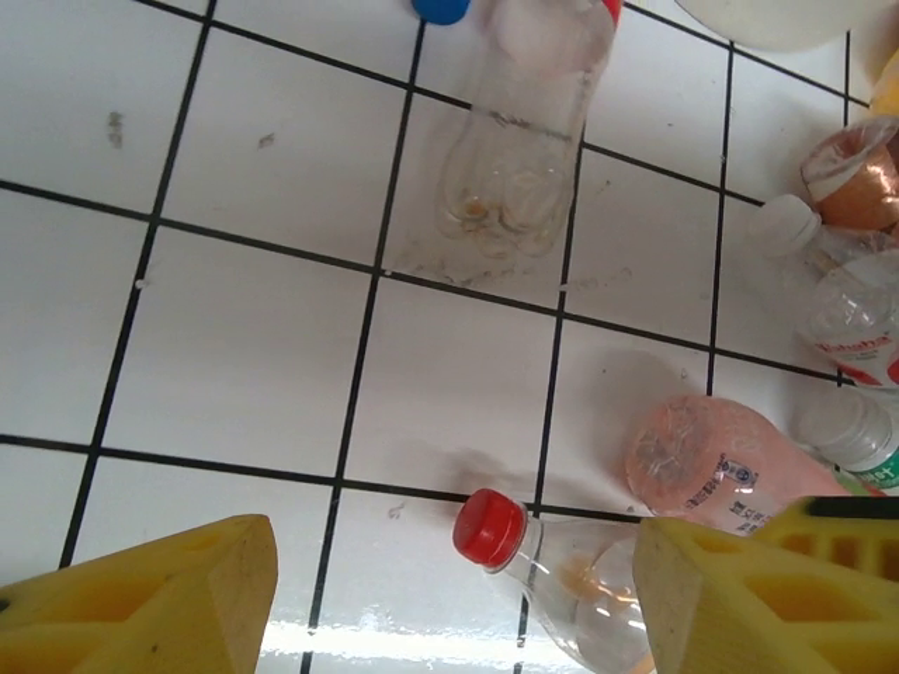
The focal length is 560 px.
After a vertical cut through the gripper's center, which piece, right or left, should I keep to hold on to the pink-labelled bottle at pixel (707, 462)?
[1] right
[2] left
[1] right
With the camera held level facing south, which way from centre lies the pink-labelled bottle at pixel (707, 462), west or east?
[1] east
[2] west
[2] west
